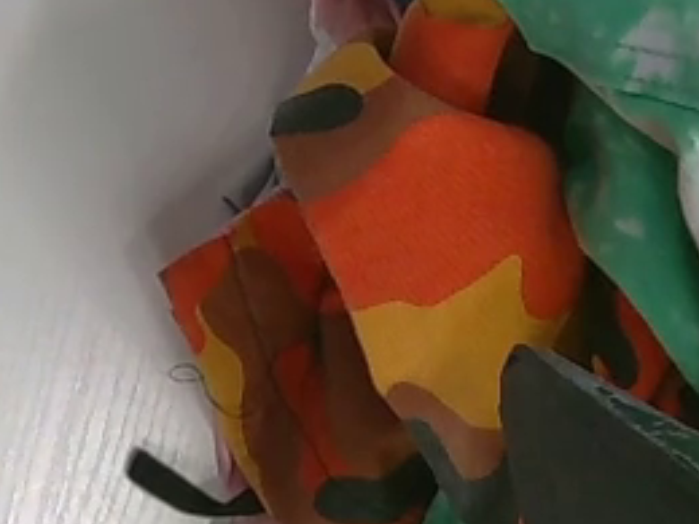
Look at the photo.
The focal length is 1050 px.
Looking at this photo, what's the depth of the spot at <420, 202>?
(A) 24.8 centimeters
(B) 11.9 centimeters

A

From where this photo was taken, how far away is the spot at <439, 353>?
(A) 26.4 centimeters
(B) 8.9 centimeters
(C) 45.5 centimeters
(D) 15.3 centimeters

A

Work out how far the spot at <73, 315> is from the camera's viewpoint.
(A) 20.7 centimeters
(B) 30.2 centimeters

B

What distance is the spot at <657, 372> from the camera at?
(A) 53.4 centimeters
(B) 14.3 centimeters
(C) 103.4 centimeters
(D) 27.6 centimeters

D

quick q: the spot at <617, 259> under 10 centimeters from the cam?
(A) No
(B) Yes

A

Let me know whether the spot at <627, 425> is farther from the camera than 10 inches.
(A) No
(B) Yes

A

